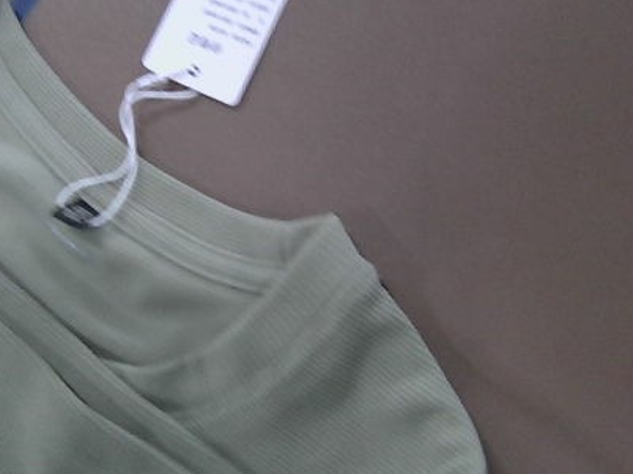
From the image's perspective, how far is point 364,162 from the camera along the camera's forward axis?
26.7 cm

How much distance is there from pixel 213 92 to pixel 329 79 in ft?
0.146

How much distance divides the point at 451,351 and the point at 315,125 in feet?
0.309

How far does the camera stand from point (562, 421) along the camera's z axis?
0.250 metres

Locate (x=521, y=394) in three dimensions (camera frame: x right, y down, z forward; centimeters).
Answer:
(6.9, 5.3, 25.3)

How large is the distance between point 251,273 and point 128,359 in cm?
5.7

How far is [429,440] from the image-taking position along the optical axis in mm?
252

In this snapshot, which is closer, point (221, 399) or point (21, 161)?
point (221, 399)

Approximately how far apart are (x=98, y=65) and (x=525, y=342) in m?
0.189

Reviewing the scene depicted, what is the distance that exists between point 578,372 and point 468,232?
58mm

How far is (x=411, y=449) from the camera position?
25.2cm

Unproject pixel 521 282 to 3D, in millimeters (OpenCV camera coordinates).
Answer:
(70, 15, 256)

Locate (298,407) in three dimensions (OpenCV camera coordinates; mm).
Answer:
(-7, 60, 259)

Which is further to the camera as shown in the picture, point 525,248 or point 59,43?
point 59,43

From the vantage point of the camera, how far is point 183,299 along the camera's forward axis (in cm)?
26.9

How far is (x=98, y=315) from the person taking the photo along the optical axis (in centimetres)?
27.4

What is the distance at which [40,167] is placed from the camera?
0.282m

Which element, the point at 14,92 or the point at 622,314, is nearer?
the point at 622,314

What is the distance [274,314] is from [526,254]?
0.294 ft

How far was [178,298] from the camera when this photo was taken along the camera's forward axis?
10.61 inches

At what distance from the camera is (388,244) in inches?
10.40
